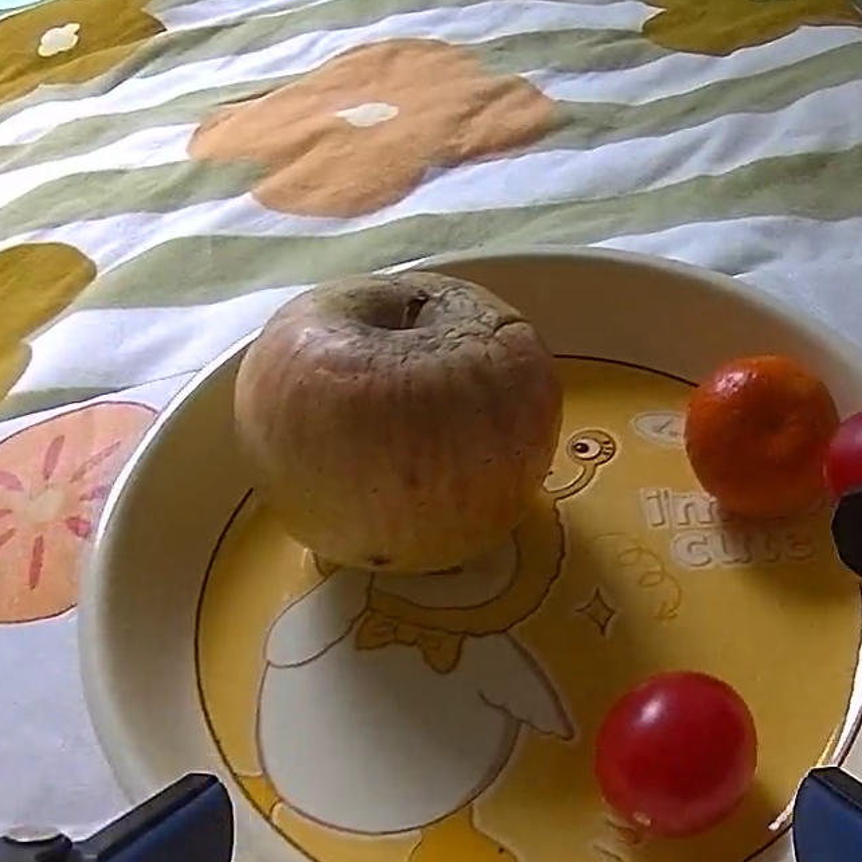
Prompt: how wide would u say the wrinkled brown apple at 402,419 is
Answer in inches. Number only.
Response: 2.8

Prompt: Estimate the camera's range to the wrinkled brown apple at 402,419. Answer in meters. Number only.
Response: 0.195

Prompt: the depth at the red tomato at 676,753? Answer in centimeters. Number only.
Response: 18.4

